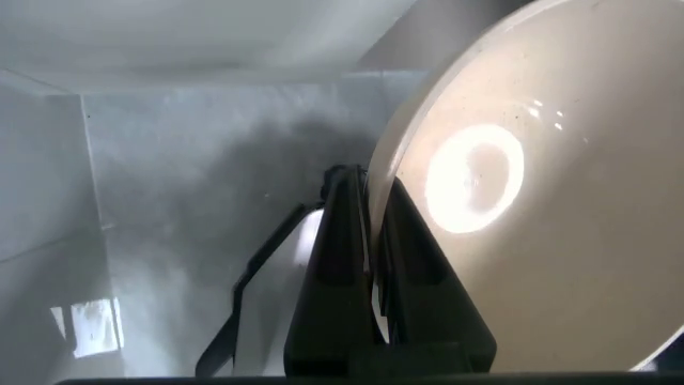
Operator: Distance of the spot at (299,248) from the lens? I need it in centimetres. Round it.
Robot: 47 centimetres
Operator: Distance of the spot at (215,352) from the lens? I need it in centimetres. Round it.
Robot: 49 centimetres
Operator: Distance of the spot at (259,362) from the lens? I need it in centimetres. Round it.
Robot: 49 centimetres
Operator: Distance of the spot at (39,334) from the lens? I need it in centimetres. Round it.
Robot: 44 centimetres
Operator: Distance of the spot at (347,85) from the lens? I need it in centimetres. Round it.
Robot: 66 centimetres
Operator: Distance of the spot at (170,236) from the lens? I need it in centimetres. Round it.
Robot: 64 centimetres
